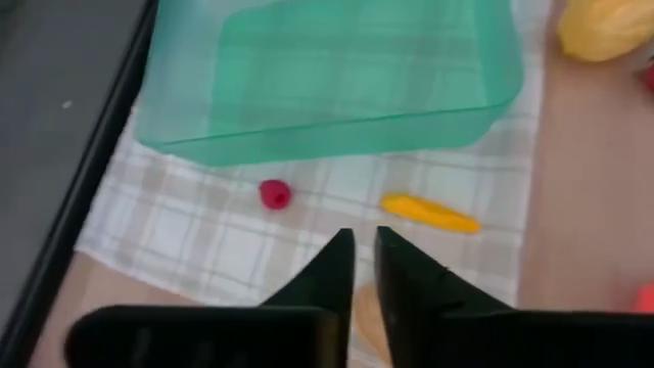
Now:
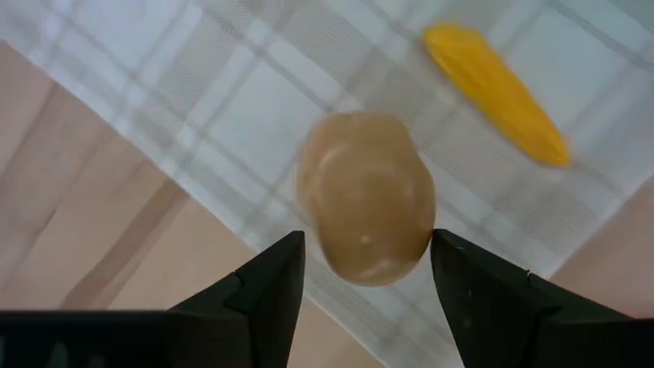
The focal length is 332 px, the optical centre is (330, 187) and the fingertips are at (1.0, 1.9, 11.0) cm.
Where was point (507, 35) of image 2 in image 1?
[416, 187]
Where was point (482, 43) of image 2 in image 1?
[407, 197]
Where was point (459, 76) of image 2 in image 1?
[406, 214]
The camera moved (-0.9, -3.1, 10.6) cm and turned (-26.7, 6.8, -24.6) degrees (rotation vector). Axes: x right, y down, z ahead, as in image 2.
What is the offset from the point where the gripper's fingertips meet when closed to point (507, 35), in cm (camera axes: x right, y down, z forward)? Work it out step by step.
In image 1: (416, 187)
Lens distortion: small
With the camera's turn undone = (416, 187) rotated by (26.7, -6.8, 24.6) degrees = (408, 59)
Disparity in x = 408 - 507 = -99 px
Pixels from centre = 408 - 330 = 78 px
Depth = (focal length × move right - pixels from centre × move ahead) / disparity = (332 × (-0.9) - 78 × 10.6) / (-99) = (-298.8 - 826.8) / (-99) = -1125.6 / (-99) = 11.4 cm
Right of the camera = (x - centre x) × depth / focal length = (507 - 330) × 11.4 / 332 = 6.1 cm
Down from the camera = (y - centre y) × depth / focal length = (35 - 187) × 11.4 / 332 = -5.2 cm
From the fingertips = (right, down, depth) - fingertips = (6.1, -5.2, 11.4) - (1.0, 1.9, 11.0) = (5.1, -7.1, 0.4) cm
Between the fingers? no
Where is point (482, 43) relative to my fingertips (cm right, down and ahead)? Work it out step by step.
In image 1: (407, 197)
Lens distortion: small
With the camera's turn undone = (407, 197) rotated by (26.7, -6.8, 24.6) degrees = (394, 65)
Disparity in x = 394 - 482 = -88 px
Pixels from centre = 394 - 330 = 64 px
Depth = (focal length × move right - pixels from centre × move ahead) / disparity = (332 × (-0.9) - 64 × 10.6) / (-88) = (-298.8 - 678.4) / (-88) = -977.2 / (-88) = 11.1 cm
Right of the camera = (x - centre x) × depth / focal length = (482 - 330) × 11.1 / 332 = 5.1 cm
Down from the camera = (y - centre y) × depth / focal length = (43 - 187) × 11.1 / 332 = -4.8 cm
From the fingertips = (right, down, depth) - fingertips = (5.1, -4.8, 11.1) - (1.0, 1.9, 11.0) = (4.1, -6.7, 0.1) cm
Between the fingers? no
